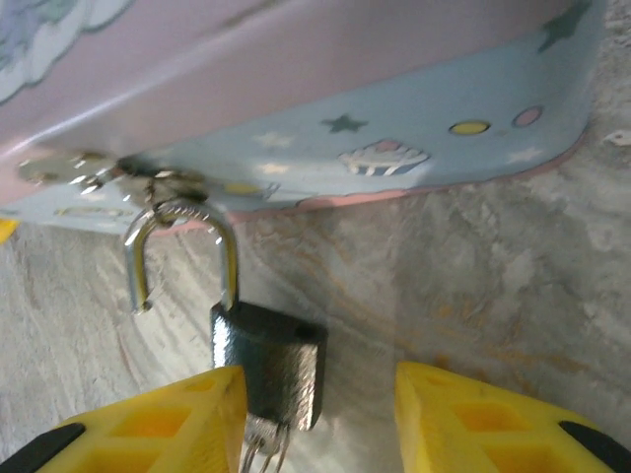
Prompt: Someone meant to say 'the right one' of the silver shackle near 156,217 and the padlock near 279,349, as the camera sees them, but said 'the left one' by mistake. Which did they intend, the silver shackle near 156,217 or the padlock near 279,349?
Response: the padlock

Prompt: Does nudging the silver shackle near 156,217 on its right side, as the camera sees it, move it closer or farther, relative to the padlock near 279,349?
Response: farther

